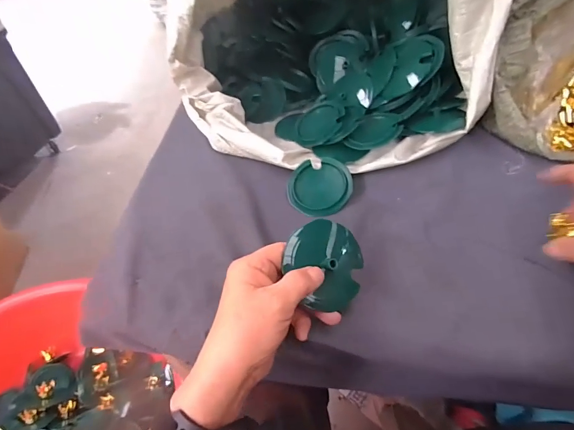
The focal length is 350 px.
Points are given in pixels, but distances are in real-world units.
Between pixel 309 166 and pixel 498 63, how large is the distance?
10.03 inches

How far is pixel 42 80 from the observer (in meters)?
1.606

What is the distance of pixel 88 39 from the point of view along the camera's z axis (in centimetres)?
185.0

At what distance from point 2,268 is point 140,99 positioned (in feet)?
2.814

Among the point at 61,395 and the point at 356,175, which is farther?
the point at 61,395

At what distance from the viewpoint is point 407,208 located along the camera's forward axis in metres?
0.398

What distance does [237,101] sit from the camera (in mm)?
467

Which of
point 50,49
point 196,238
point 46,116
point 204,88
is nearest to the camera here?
point 196,238

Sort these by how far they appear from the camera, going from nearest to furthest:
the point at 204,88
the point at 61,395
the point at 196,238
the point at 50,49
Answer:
the point at 196,238, the point at 204,88, the point at 61,395, the point at 50,49

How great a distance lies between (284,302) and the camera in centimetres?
25.0

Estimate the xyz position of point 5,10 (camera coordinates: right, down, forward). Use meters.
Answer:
(-1.313, -0.955, 1.644)

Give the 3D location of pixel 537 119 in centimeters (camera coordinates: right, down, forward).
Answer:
(29.0, -11.0, 40.8)

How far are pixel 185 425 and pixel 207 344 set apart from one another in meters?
0.052

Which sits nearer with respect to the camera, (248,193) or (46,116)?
(248,193)

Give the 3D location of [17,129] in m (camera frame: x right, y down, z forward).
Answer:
(-0.934, -0.297, 1.221)

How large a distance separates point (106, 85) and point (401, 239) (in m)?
1.849

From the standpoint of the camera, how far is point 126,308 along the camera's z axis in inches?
13.29

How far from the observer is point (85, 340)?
347 millimetres

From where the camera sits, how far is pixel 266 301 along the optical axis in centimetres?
25.0

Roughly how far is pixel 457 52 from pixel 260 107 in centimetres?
27.2

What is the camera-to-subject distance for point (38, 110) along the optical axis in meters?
1.254

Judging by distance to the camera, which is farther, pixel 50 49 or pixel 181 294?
pixel 50 49

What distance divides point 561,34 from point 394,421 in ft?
2.162
